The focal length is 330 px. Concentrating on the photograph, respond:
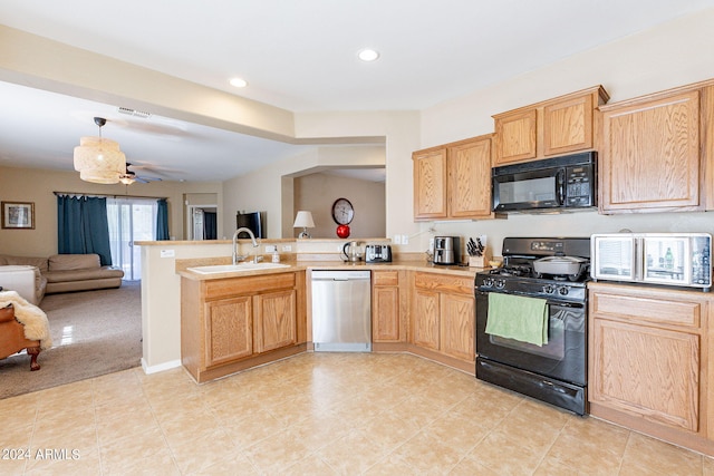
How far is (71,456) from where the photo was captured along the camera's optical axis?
1.77 metres

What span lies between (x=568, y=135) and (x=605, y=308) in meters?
1.22

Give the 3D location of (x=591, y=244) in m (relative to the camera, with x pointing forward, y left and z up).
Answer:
(2.13, -1.53, -0.04)

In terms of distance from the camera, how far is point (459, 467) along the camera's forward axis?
1.67 m

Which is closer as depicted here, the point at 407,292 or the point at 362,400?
the point at 362,400

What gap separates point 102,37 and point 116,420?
2.56 m

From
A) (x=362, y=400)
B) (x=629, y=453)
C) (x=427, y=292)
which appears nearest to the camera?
(x=629, y=453)

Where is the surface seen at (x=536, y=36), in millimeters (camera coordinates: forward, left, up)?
(2316, -1268, 1429)

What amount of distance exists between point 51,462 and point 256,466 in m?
1.09

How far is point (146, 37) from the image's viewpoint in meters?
2.25

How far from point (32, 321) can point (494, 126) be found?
4.37m

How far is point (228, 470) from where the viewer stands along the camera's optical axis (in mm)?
1656

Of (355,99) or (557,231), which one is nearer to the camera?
(557,231)

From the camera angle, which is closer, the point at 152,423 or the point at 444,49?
the point at 152,423

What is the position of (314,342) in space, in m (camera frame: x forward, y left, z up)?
(3.29, 0.43, -1.06)

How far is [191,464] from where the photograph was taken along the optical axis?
5.58 ft

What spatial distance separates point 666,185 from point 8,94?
214 inches

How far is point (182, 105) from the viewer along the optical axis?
2.86 m

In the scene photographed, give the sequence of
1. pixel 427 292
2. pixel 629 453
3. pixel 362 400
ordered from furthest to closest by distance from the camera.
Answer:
1. pixel 427 292
2. pixel 362 400
3. pixel 629 453

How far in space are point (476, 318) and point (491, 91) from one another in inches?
82.7

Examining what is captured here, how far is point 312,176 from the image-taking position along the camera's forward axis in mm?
6793

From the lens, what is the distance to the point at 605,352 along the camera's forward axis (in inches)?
79.9

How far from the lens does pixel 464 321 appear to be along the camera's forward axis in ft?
9.02
